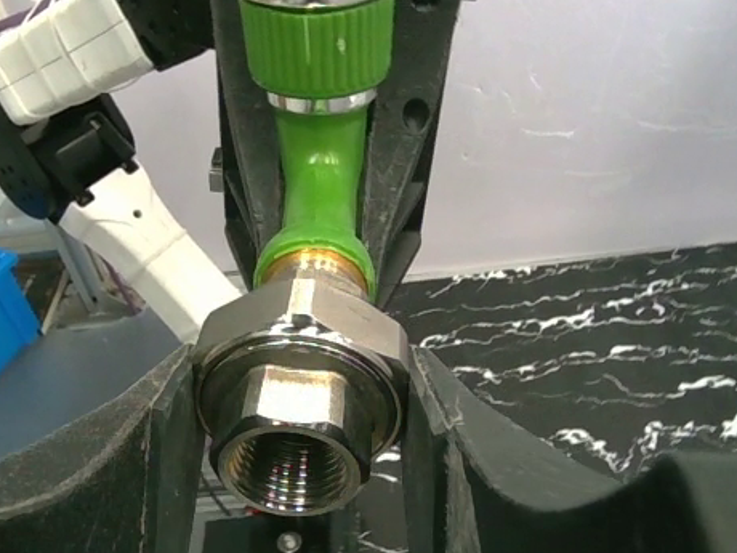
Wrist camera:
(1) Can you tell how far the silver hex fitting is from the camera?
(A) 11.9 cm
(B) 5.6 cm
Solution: (A)
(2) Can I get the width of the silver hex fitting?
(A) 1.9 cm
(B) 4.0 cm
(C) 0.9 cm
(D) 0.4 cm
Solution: (B)
